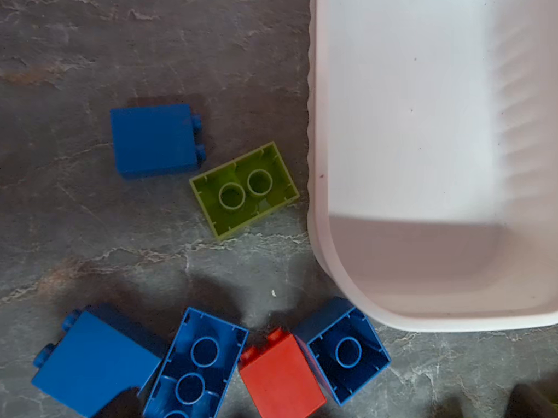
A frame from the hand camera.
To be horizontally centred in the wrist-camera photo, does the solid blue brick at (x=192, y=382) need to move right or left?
right
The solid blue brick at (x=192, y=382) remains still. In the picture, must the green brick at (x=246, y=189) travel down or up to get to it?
down
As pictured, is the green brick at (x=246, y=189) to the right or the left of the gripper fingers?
left
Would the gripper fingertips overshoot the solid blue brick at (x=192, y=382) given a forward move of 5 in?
yes
